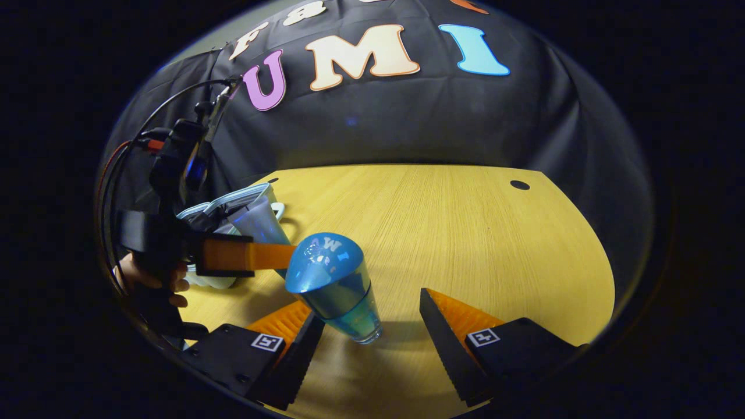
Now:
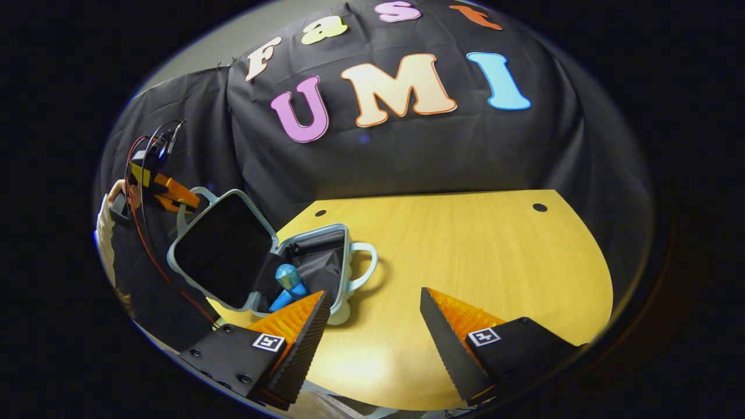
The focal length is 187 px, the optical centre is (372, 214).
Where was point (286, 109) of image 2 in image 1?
[253, 80]
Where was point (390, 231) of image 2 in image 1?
[322, 198]
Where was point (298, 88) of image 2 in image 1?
[265, 61]
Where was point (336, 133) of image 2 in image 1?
[293, 99]
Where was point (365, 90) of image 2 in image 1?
[324, 57]
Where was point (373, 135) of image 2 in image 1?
[327, 98]
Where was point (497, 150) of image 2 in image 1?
[467, 116]
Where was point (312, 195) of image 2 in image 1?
[272, 165]
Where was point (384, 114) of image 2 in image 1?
[339, 77]
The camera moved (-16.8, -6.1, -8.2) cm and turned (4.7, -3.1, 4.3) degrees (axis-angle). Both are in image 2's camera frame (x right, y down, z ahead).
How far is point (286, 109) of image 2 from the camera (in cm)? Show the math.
Match in image 1: (253, 80)
Lens distortion: too large to triangulate
Depth ≈ 69.1 cm
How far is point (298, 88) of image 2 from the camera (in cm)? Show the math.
Match in image 1: (265, 61)
Lens distortion: too large to triangulate
Depth ≈ 60.8 cm
